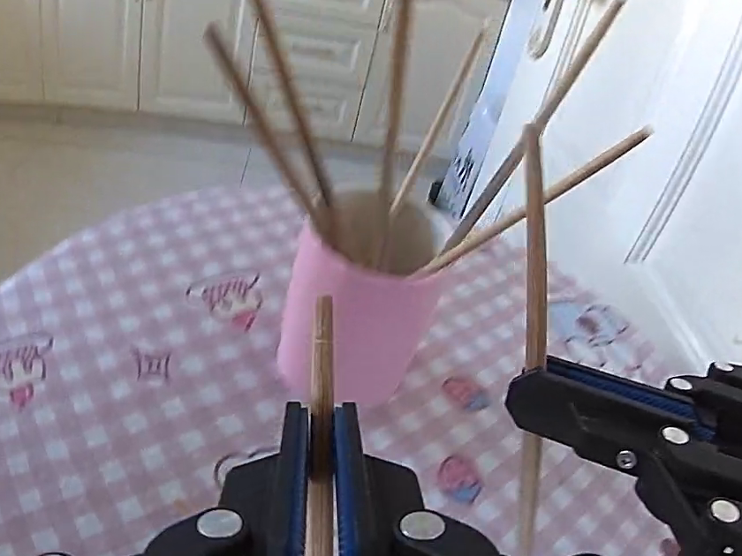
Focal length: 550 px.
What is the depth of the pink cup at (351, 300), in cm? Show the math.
Actual span ≈ 7.6 cm
Endpoints: (288, 291), (434, 313)
Span in the image = √((434 − 288)² + (313 − 291)²) = 148 px
Depth = focal length × actual span / span in the image = 550 × 7.6 / 148 = 28.2 cm
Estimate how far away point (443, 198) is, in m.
1.50
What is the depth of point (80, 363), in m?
0.30
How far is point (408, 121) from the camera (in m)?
1.89
